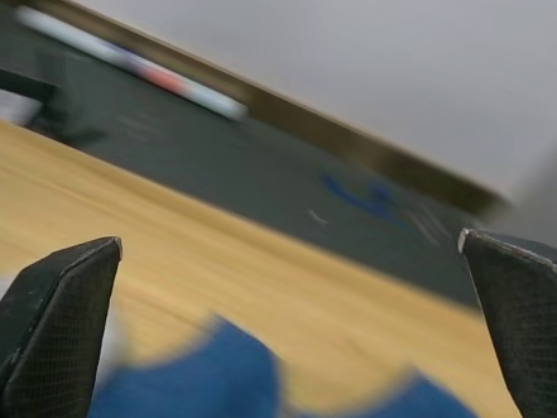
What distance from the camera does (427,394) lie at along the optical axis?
0.742 feet

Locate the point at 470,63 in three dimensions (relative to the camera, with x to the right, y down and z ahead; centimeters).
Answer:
(35.6, -27.1, 92.8)

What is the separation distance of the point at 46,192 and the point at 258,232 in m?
0.11

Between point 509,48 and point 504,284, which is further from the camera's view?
point 509,48

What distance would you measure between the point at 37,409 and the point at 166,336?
0.16 meters

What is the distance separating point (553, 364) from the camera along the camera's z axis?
76mm

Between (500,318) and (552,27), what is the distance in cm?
94.5

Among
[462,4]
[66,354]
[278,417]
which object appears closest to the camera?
[66,354]

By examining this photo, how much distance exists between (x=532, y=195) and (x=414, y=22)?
39.1cm

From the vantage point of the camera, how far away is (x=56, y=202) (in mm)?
250

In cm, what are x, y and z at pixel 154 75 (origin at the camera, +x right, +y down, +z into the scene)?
(-29.2, -31.5, 113.7)

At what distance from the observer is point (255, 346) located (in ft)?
0.73

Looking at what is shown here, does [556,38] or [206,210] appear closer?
[206,210]

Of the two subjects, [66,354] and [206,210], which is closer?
[66,354]

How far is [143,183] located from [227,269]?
0.07 metres

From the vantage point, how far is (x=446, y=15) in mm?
886

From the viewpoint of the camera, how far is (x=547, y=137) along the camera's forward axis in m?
0.97

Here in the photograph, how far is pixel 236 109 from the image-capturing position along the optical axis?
1.16 m

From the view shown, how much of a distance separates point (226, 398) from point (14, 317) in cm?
15.4

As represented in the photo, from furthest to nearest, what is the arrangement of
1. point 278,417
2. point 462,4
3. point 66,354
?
1. point 462,4
2. point 278,417
3. point 66,354

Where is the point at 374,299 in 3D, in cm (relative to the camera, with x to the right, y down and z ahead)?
(4.8, 4.6, 25.3)

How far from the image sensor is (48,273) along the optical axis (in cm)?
7.5

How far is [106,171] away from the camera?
0.27m
